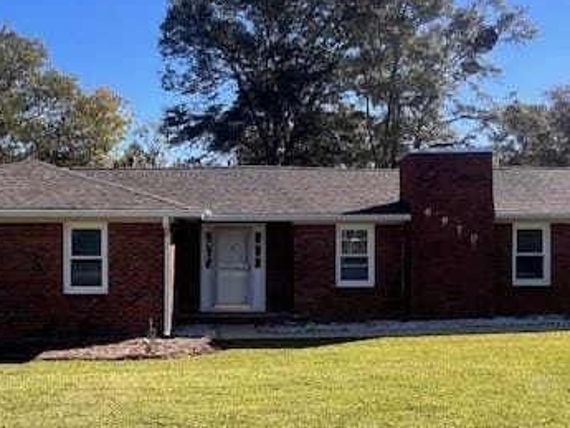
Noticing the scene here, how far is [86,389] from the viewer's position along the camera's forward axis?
311 inches

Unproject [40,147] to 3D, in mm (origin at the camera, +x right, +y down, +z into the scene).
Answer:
(-13382, -3644, 38479)

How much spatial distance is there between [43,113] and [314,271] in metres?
27.7

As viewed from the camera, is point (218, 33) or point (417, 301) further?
point (218, 33)

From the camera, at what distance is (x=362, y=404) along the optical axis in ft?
23.4

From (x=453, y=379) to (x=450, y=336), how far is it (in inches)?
180

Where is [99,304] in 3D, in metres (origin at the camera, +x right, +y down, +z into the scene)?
(-3.32, 1.63, 12.62)

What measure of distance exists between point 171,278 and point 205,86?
94.1ft

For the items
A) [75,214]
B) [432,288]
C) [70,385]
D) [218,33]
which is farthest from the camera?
[218,33]

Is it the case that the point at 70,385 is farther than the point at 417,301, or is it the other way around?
the point at 417,301

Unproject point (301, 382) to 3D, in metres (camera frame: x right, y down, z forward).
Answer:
(0.18, 1.94, 8.33)

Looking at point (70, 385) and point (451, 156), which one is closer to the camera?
point (70, 385)

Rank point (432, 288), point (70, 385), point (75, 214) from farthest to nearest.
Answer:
point (432, 288)
point (75, 214)
point (70, 385)

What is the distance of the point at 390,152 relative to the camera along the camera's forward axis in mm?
38705

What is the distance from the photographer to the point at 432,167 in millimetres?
15900

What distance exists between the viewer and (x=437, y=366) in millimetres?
9579

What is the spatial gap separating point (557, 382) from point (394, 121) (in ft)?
103

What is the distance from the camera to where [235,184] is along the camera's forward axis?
18.0 metres

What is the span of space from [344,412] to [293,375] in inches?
81.5

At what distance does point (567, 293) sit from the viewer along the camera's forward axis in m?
16.5

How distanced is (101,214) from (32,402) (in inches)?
215

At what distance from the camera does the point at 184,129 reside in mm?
40274

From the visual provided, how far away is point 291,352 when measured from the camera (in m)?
11.0
